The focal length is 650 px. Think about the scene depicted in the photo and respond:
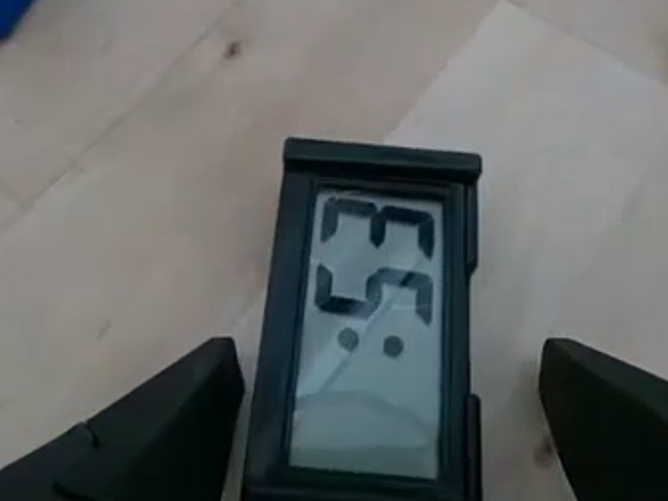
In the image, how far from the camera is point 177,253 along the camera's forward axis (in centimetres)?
11.1

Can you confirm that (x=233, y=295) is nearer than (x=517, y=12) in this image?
Yes

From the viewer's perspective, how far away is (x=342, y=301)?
0.355ft

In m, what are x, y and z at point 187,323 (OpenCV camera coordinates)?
(-0.024, 0.012, 0.107)

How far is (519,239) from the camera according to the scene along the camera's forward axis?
0.372ft

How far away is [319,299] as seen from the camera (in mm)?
108

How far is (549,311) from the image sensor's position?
0.358 ft

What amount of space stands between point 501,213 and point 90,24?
0.09 meters

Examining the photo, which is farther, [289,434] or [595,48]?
[595,48]

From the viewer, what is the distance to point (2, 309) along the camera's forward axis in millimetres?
106

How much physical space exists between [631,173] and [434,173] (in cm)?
3.7

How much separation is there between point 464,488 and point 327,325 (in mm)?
33

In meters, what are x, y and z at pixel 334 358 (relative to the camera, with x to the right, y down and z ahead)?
(0.000, 0.017, 0.104)

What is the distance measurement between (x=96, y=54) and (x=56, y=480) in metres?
0.09

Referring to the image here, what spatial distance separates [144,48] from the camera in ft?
0.41

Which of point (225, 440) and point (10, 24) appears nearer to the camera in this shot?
point (225, 440)

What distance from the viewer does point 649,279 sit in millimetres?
111

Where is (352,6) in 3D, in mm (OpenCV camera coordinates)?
(4, -49, 128)

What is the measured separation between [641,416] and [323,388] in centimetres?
4.5

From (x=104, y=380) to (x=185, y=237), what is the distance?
1.07 inches

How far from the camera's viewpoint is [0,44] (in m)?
0.12
